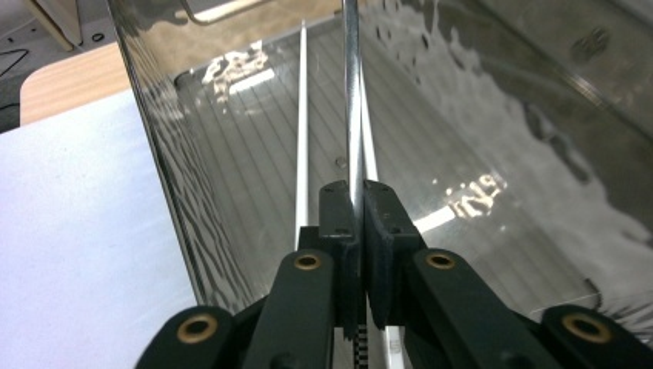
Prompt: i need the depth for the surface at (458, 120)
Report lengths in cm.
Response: 19.9 cm.

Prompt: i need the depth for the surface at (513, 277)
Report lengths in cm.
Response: 16.3 cm.

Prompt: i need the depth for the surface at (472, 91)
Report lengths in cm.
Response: 17.8 cm.

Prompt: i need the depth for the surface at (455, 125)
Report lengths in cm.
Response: 20.2 cm.

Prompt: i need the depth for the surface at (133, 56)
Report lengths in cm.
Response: 15.5 cm.

